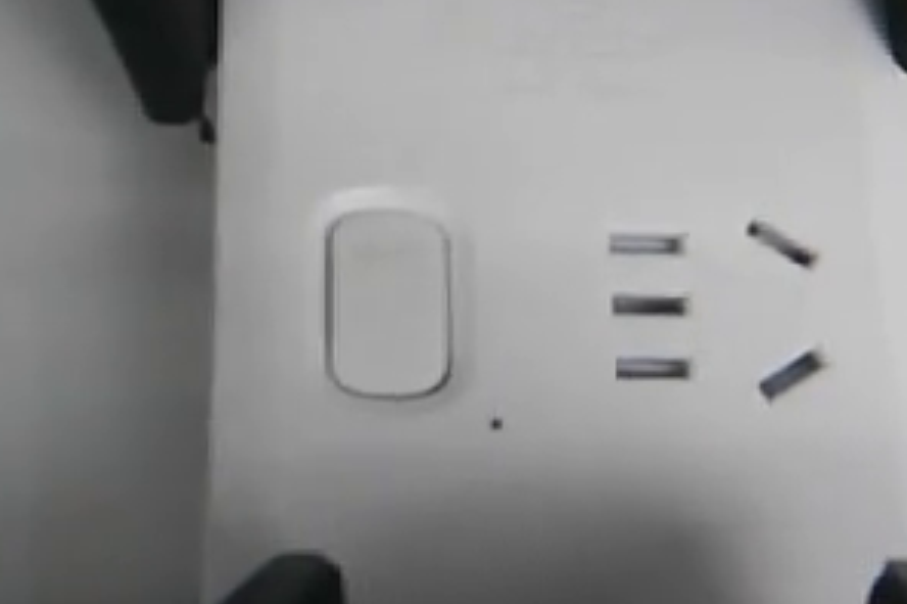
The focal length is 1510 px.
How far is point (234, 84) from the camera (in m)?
0.145
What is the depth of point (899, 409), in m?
0.154
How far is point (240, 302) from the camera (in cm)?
14.0
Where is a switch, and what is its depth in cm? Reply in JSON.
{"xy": [390, 317], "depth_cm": 14.2}
